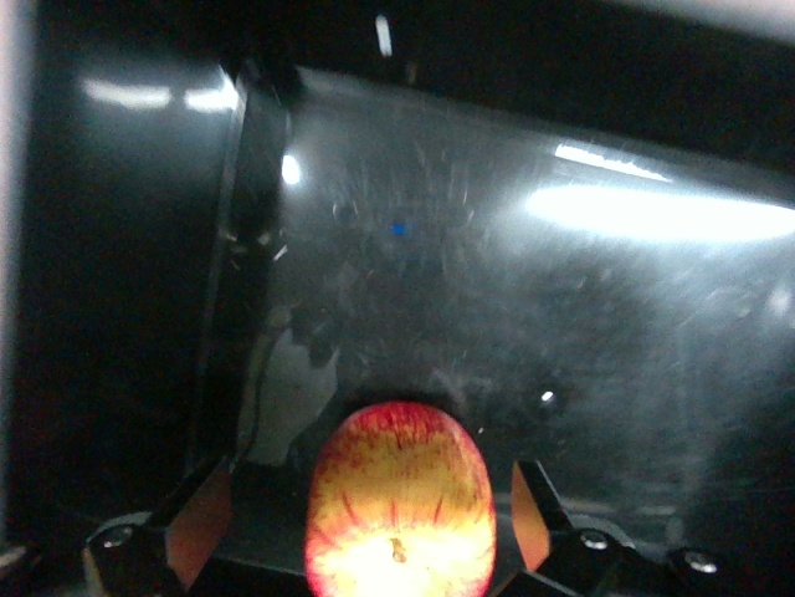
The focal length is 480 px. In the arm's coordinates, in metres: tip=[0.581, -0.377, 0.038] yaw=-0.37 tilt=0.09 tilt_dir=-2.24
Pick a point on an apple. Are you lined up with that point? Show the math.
Apple: at (401, 521)
Going straight down, the gripper lands at: (371, 486)
Offset right in the picture ~ 0.011 m
Offset up in the picture ~ 0.000 m
Picture right, in the arm's axes = (cos(yaw), sin(yaw)) = (cos(-0.37), sin(-0.37)) = (0.932, -0.362)
Picture up, in the arm's axes = (-sin(yaw), cos(yaw)) = (0.362, 0.932)
Move = offset right * picture right + offset up * picture up = 0.011 * (0.932, -0.362) + 0.000 * (0.362, 0.932) = (0.010, -0.004) m
Goal = tip + move = (0.581, -0.377) + (0.010, -0.004) = (0.591, -0.381) m
Distance to move = sqrt(0.010**2 + (-0.004)**2) = 0.011 m
Lined up (within 0.02 m)? 0.011 < 0.02, so yes
